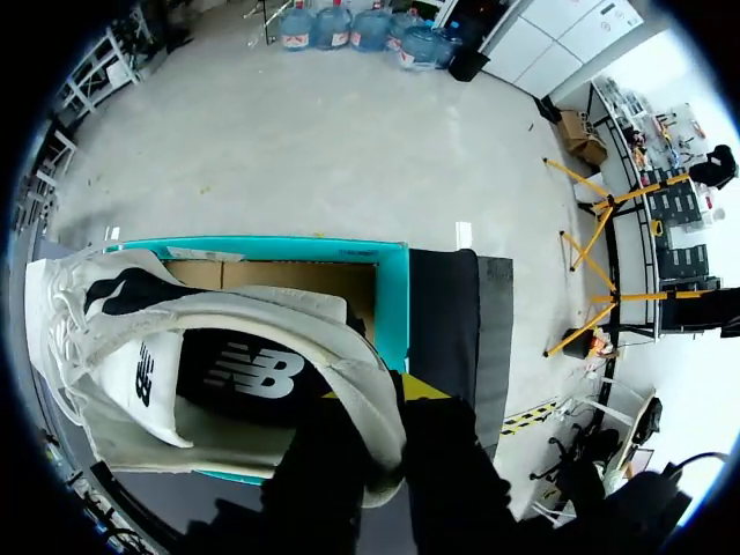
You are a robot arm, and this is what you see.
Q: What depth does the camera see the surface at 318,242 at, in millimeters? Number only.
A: 221
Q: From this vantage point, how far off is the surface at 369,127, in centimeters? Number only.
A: 121.5
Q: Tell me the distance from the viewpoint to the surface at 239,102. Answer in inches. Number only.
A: 40.3
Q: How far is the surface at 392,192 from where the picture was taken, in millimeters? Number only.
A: 1219
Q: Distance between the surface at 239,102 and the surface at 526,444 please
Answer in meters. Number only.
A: 3.219
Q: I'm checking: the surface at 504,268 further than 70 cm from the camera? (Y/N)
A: N
